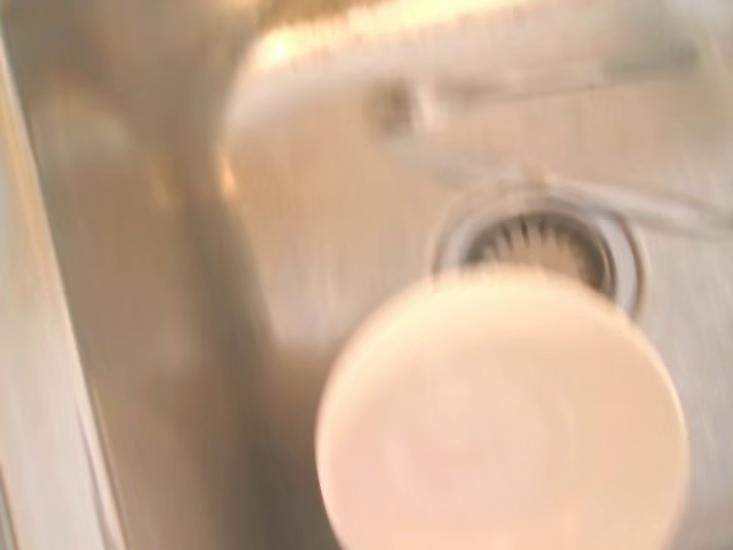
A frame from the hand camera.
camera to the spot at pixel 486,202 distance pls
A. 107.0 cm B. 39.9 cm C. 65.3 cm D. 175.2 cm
B
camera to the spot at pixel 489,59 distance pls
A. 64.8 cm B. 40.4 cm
B
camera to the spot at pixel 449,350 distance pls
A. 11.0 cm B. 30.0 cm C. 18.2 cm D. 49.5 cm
B
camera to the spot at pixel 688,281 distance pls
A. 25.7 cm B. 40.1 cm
B
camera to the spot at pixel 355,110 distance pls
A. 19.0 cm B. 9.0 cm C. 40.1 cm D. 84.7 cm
C
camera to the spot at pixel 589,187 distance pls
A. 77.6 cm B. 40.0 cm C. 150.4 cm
B
